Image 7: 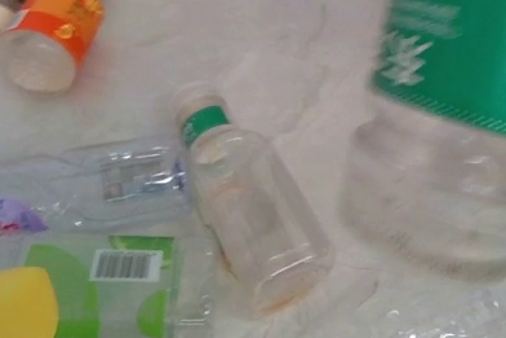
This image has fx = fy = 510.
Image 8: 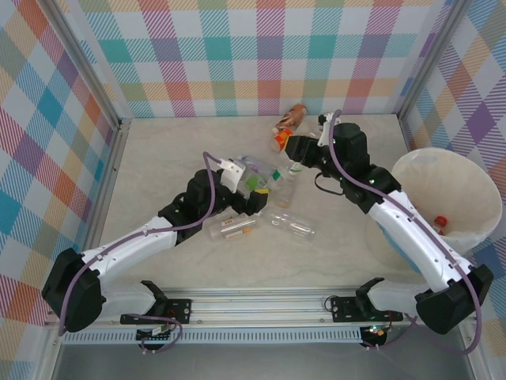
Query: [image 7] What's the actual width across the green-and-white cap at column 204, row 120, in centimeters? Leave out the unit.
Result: 3.6
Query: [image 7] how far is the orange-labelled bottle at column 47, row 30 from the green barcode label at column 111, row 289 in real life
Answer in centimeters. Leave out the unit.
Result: 20.2
